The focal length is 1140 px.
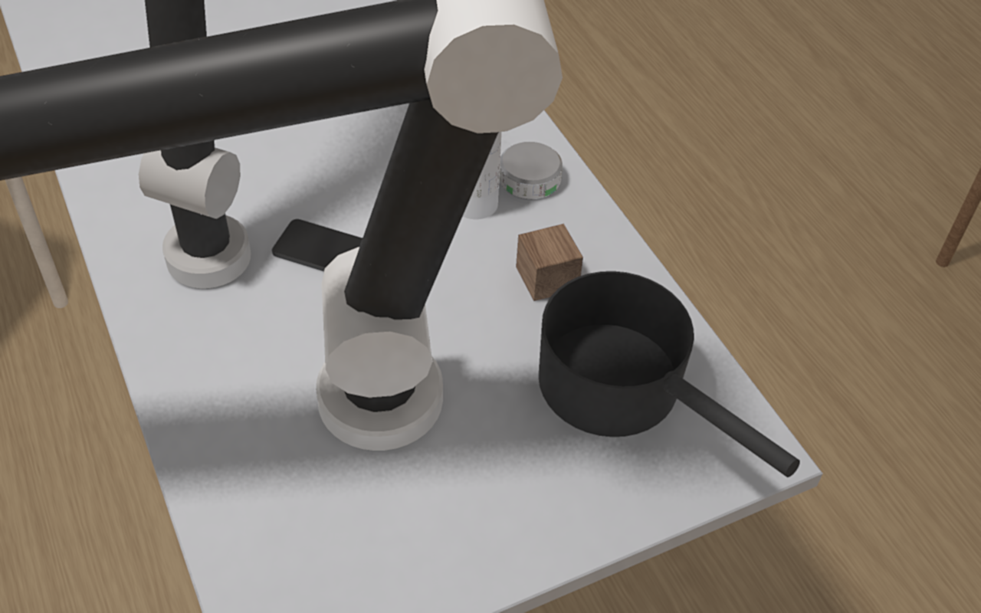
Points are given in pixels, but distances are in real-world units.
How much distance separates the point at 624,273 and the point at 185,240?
0.529m

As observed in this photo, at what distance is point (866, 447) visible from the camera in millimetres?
2108

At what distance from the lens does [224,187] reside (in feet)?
4.374

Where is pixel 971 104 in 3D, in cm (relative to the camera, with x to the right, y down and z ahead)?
(116.6, -48.9, 277.3)

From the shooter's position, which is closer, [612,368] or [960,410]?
[612,368]

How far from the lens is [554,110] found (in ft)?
8.875

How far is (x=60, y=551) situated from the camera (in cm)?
191.5

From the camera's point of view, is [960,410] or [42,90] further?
[960,410]

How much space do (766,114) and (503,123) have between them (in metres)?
1.916

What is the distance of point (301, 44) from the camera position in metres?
0.911

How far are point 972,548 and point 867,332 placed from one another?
0.486 metres

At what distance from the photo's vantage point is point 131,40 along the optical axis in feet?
5.687

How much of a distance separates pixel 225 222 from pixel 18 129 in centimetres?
48.4

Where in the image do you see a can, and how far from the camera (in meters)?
(530,170), 1.522 meters

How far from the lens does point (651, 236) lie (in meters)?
2.444

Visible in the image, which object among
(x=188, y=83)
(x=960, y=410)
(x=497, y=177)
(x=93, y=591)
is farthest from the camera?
(x=960, y=410)

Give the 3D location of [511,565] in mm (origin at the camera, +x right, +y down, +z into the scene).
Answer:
(22, 268, 1181)

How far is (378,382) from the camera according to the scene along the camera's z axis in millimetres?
1189

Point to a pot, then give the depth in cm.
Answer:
[629, 351], 136.6 cm
